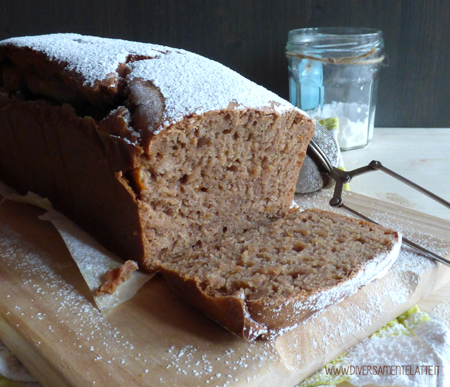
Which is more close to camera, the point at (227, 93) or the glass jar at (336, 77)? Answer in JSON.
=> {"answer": "point at (227, 93)"}
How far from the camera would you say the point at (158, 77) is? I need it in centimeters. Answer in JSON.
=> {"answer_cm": 36.1}
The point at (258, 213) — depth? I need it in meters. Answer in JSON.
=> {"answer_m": 0.401}
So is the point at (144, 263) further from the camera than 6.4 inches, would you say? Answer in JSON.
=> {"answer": true}
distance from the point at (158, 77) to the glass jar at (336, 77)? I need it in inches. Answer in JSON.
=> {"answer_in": 9.6}
